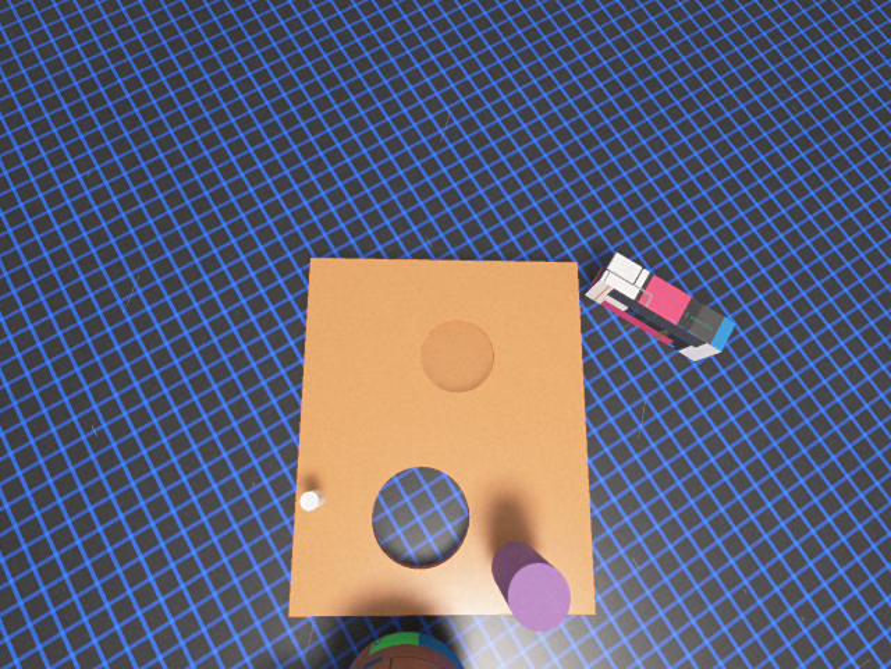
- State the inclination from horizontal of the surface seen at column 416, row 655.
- 89°
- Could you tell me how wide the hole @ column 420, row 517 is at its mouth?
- 0.053 metres
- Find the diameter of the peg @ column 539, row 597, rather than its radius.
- 0.027 metres
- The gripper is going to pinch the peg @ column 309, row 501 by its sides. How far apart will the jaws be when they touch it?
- 0.009 metres
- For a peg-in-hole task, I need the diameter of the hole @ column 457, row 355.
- 0.043 metres
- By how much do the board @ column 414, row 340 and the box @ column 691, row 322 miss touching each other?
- 0.006 metres
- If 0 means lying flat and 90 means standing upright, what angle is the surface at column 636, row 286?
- 0°
